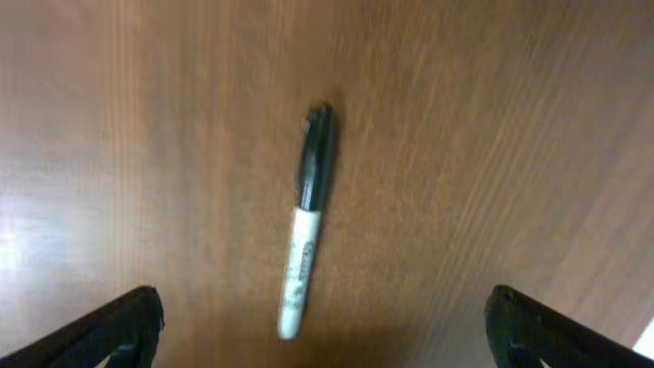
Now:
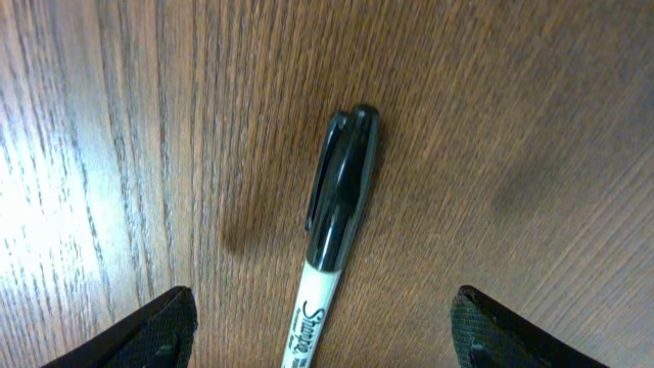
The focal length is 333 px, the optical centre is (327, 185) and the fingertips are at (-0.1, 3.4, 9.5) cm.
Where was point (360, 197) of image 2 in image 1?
[326, 159]
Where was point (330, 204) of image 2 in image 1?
[310, 168]
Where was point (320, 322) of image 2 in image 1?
[310, 252]
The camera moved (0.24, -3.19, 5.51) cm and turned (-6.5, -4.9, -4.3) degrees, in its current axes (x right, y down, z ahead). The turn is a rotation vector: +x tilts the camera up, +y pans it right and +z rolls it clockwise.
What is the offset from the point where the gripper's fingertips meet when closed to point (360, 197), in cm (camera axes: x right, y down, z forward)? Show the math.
Match in image 1: (326, 159)
Lens distortion: small
Without the rotation = (326, 159) rotated by (6.5, 4.9, 4.3) degrees = (358, 121)
Parallax in y = 121 − 197 = -76 px
Pixels from centre = 121 − 185 = -64 px
Depth = (focal length × move down − pixels from centre × move ahead) ÷ parallax = (333 × (-3.19) − (-64) × 5.51) ÷ (-76) = (-1062.27 − (-352.64)) ÷ (-76) = -709.63 ÷ (-76) = 9.3 cm
Right of the camera = (x − centre x) × depth ÷ focal length = (360 − 327) × 9.3 ÷ 333 = 0.9 cm
Down from the camera = (y − centre y) × depth ÷ focal length = (197 − 185) × 9.3 ÷ 333 = 0.3 cm
From the fingertips = (right, down, depth) − fingertips = (0.9, 0.3, 9.3) − (-0.1, 3.4, 9.5) = (1.0, -3.1, -0.2) cm
If I closed now, would that point be between the fingertips? no
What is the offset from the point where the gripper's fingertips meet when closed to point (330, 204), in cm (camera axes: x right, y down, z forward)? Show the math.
Match in image 1: (310, 168)
Lens distortion: small
Without the rotation = (310, 168) rotated by (6.5, 4.9, 4.3) degrees = (341, 130)
Parallax in y = 130 − 204 = -74 px
Pixels from centre = 130 − 185 = -55 px
Depth = (focal length × move down − pixels from centre × move ahead) ÷ parallax = (333 × (-3.19) − (-55) × 5.51) ÷ (-74) = (-1062.27 − (-303.05)) ÷ (-74) = -759.22 ÷ (-74) = 10.3 cm
Right of the camera = (x − centre x) × depth ÷ focal length = (330 − 327) × 10.3 ÷ 333 = 0.1 cm
Down from the camera = (y − centre y) × depth ÷ focal length = (204 − 185) × 10.3 ÷ 333 = 0.6 cm
From the fingertips = (right, down, depth) − fingertips = (0.1, 0.6, 10.3) − (-0.1, 3.4, 9.5) = (0.2, -2.8, 0.8) cm
If I closed now, would that point be between the fingertips? no
